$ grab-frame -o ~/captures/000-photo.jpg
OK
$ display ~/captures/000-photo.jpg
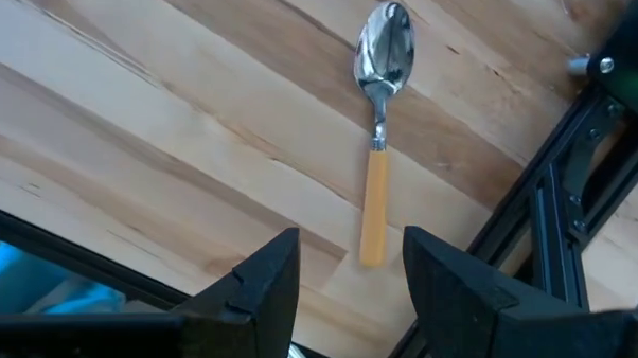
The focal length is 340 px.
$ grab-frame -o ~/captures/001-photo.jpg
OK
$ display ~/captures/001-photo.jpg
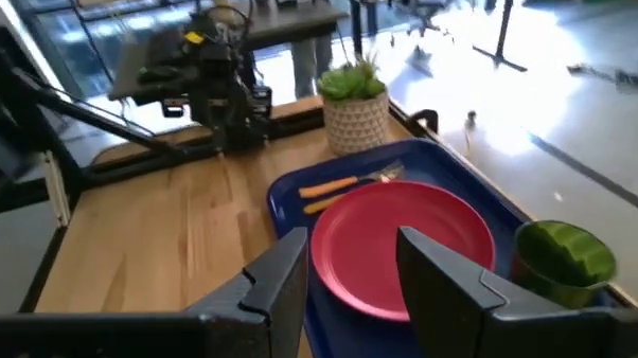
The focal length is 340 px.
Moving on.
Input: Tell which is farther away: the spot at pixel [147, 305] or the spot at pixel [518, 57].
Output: The spot at pixel [518, 57].
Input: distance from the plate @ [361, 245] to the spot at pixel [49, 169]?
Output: 632 millimetres.
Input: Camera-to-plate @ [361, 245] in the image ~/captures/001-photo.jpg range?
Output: 520 millimetres.
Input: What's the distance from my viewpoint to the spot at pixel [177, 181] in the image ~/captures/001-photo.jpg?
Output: 736 millimetres.
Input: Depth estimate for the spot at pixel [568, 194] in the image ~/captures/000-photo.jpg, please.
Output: 240 millimetres.
